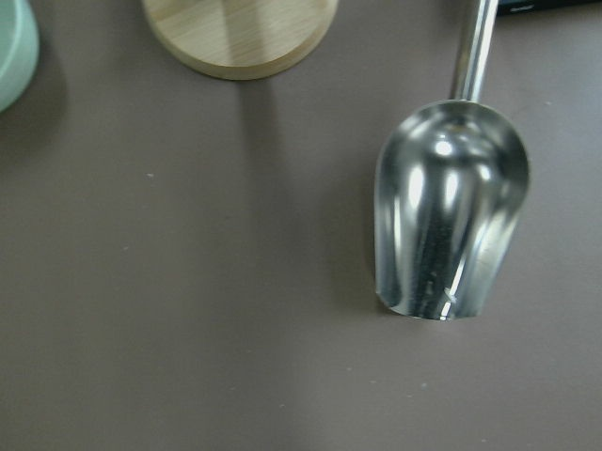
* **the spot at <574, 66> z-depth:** 328 mm
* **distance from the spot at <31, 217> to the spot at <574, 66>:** 423 mm
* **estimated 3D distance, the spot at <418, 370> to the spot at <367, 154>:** 160 mm
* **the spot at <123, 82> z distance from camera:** 332 mm
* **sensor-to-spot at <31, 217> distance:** 323 mm
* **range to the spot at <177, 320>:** 314 mm
